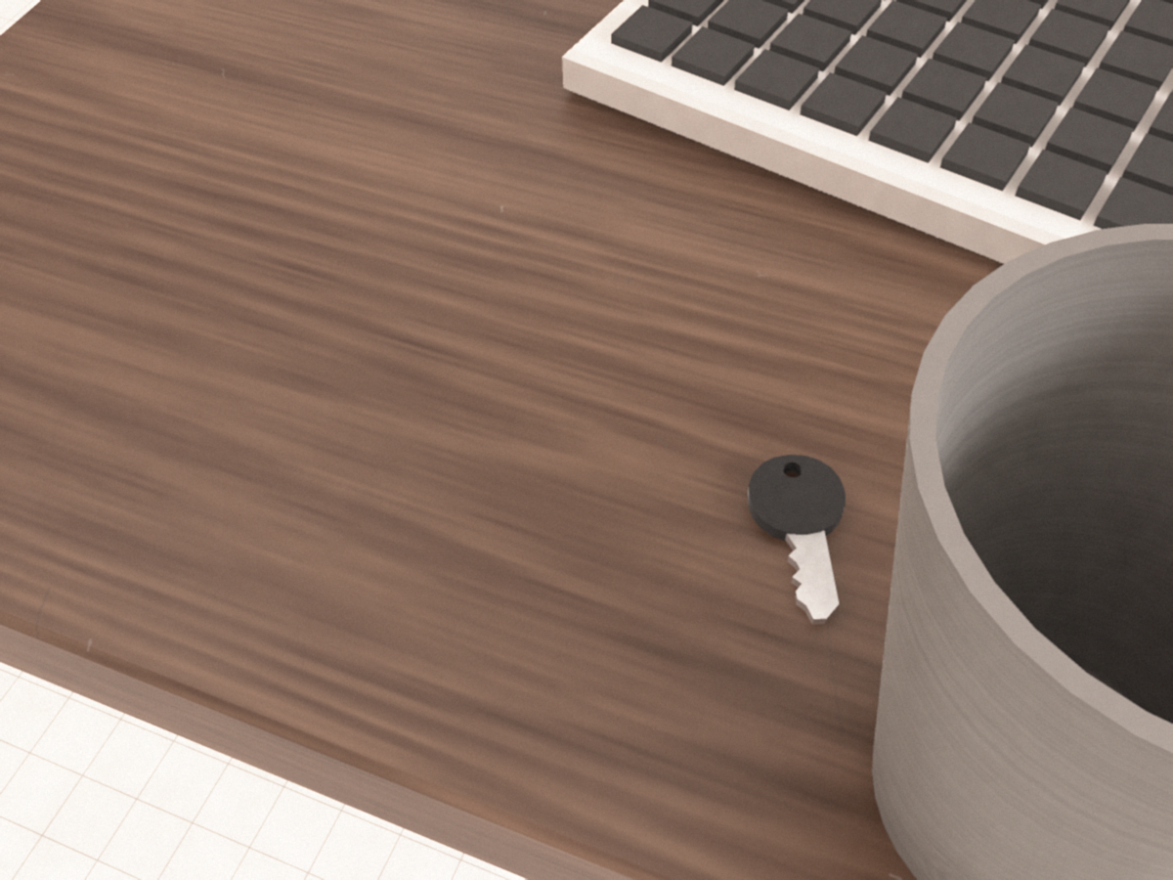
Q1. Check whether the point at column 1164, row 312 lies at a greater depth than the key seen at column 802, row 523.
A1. No

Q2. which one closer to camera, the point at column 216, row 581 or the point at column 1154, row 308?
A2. point at column 1154, row 308

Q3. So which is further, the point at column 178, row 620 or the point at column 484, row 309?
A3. point at column 484, row 309

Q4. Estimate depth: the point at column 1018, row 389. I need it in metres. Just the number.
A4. 0.173

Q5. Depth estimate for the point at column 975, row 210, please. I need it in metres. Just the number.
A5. 0.285

